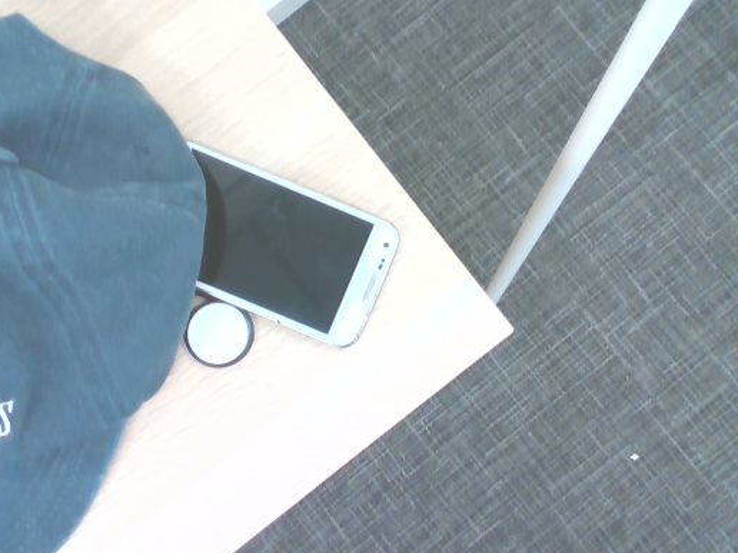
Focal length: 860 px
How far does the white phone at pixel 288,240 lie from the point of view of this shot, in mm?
537 millimeters

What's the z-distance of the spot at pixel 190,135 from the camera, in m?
0.549 meters

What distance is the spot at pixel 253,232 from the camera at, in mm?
538 millimeters

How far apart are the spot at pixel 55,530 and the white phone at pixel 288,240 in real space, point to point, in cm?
21.9 centimeters

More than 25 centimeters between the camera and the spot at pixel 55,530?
Yes

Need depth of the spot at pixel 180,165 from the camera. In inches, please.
20.7 inches

